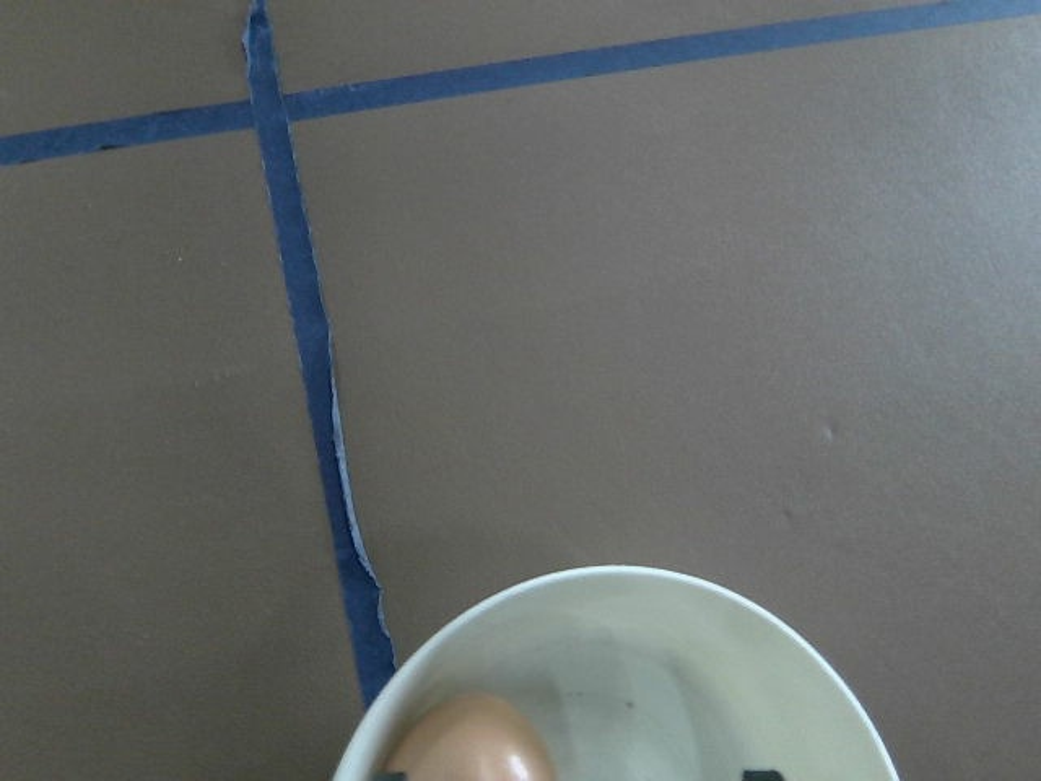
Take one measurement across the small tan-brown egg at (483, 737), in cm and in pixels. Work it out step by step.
Physical span ≈ 3.1 cm
Opposite edges: (404, 737), (537, 737)
Span in pixels = 537 − 404 = 133 px
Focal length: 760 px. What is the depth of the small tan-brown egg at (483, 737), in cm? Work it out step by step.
Depth = focal length × physical span ÷ span in pixels = 760 × 3.1 ÷ 133 = 17.7 cm
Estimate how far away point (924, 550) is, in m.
0.219
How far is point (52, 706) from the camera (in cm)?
18.5
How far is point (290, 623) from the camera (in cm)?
19.6
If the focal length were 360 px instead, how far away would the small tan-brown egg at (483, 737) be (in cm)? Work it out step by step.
Depth = focal length × physical span ÷ span in pixels = 360 × 3.1 ÷ 133 = 8.4 cm
